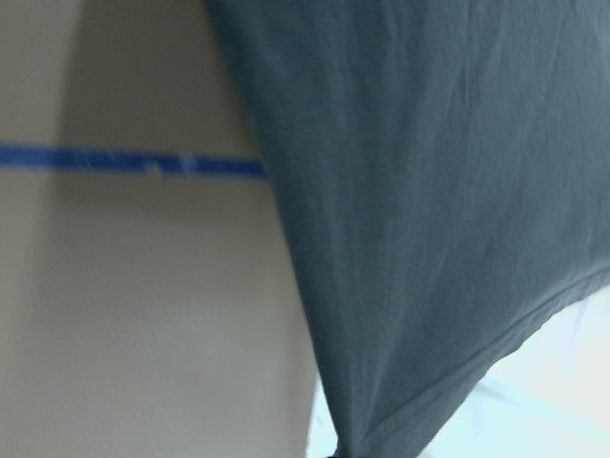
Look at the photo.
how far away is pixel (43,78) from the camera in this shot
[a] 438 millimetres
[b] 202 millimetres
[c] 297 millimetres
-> b
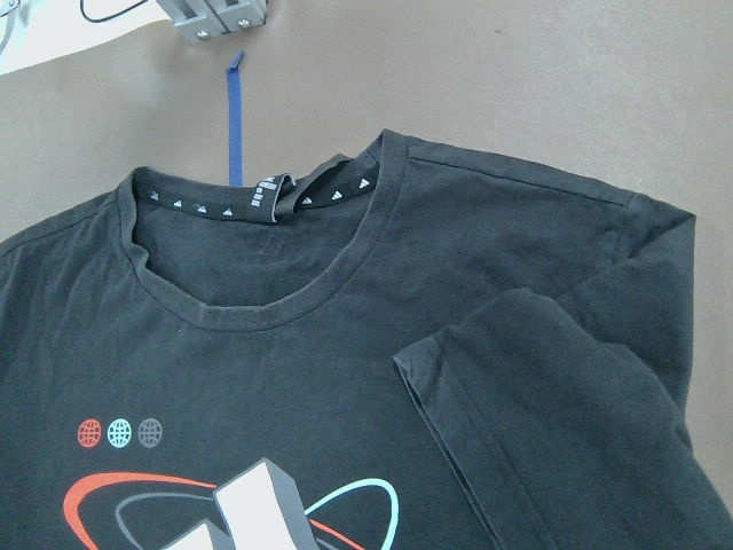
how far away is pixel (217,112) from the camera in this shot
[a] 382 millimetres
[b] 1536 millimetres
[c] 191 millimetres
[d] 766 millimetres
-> a
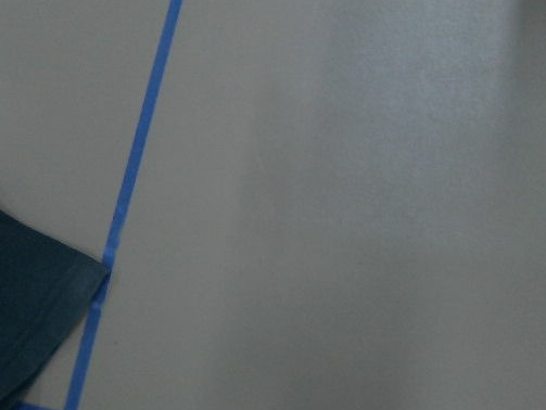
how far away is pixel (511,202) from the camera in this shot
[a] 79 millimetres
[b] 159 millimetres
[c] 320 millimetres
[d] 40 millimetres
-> c
